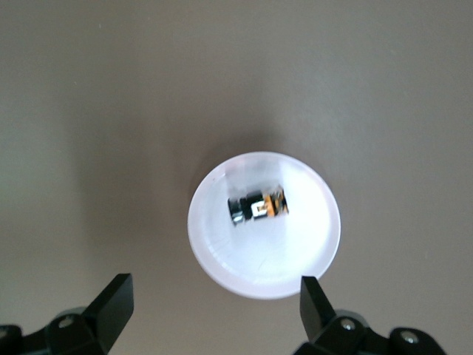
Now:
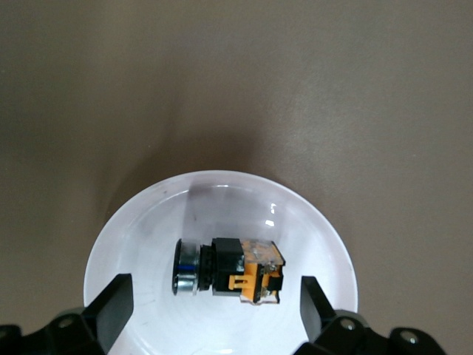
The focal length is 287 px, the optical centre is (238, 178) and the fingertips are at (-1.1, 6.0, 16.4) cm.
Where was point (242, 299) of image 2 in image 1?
[269, 216]
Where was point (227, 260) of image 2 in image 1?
[255, 200]
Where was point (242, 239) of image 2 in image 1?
[262, 189]
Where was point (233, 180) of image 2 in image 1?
[245, 160]
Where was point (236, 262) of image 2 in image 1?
[259, 199]
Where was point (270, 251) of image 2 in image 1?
[276, 188]
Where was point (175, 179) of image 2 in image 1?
[216, 169]
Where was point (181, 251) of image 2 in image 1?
[230, 204]
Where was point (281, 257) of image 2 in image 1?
[281, 189]
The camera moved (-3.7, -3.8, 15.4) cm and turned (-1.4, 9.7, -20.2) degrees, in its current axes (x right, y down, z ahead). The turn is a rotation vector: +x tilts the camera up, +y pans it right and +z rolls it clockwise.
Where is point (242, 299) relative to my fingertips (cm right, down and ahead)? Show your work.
Same point in image 1: (269, 216)
Lens distortion: small
Corrected for the turn = (269, 216) rotated by (1.4, -9.7, 20.2) degrees = (207, 209)
Disparity in y = 209 - 299 = -90 px
Pixels from centre = 209 - 178 = 31 px
Depth = (focal length * move down - pixels from centre * move ahead) / disparity = (287 * (-3.8) - 31 * 15.4) / (-90) = (-1090.6 - 477.4) / (-90) = -1568 / (-90) = 17.4 cm
Right of the camera = (x - centre x) * depth / focal length = (242 - 238) * 17.4 / 287 = 0.2 cm
Down from the camera = (y - centre y) * depth / focal length = (299 - 178) * 17.4 / 287 = 7.3 cm
From the fingertips = (right, down, depth) - fingertips = (0.2, 7.3, 17.4) - (-1.1, 6.0, 16.4) = (1.3, 1.3, 1.0) cm
Is that point where the fingertips would close? maybe
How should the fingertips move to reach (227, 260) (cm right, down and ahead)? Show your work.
Same point in image 1: (255, 200)
Lens distortion: small
Corrected for the turn = (255, 200) rotated by (1.4, -9.7, 20.2) degrees = (200, 189)
Disparity in y = 189 - 260 = -71 px
Pixels from centre = 189 - 178 = 11 px
Depth = (focal length * move down - pixels from centre * move ahead) / disparity = (287 * (-3.8) - 11 * 15.4) / (-71) = (-1090.6 - 169.4) / (-71) = -1260 / (-71) = 17.7 cm
Right of the camera = (x - centre x) * depth / focal length = (227 - 238) * 17.7 / 287 = -0.7 cm
Down from the camera = (y - centre y) * depth / focal length = (260 - 178) * 17.7 / 287 = 5.1 cm
From the fingertips = (right, down, depth) - fingertips = (-0.7, 5.1, 17.7) - (-1.1, 6.0, 16.4) = (0.4, -0.9, 1.3) cm
Is that point where the fingertips would close? maybe
